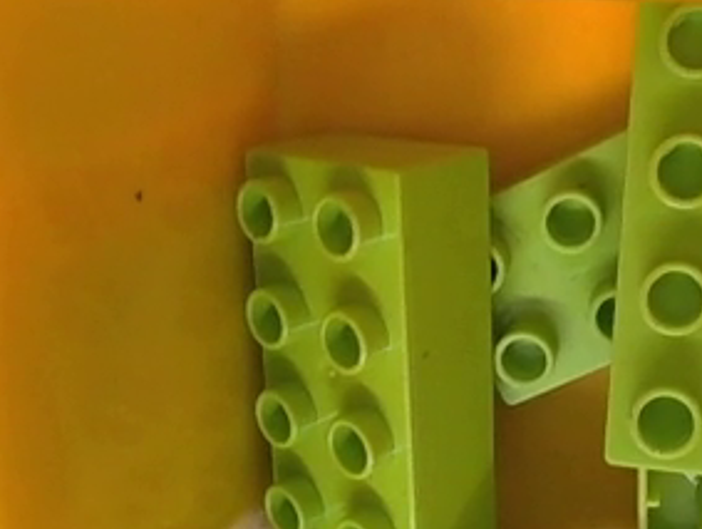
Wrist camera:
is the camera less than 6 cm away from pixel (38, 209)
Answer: no
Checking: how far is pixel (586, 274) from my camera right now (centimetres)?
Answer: It's about 14.2 cm away.
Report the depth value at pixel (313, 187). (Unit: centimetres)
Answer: Around 13.5 cm.
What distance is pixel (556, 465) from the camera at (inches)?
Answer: The depth is 6.3 in.
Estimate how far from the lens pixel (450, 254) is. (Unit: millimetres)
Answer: It's about 134 mm away.
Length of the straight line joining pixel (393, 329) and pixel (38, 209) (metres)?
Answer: 0.049 m or so.
